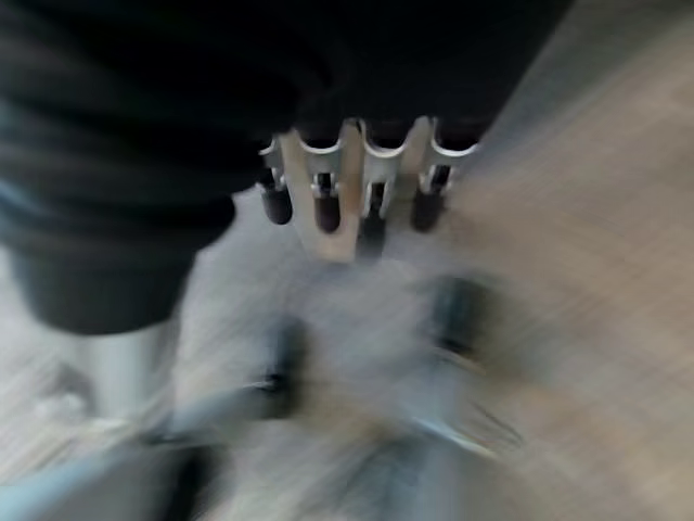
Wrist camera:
point x=317, y=383 depth value: 0.566 m.
farther from camera (point x=515, y=290 vs point x=75, y=266): Point x=515, y=290.
point x=440, y=150 compared to point x=529, y=452, nearer: Point x=440, y=150.
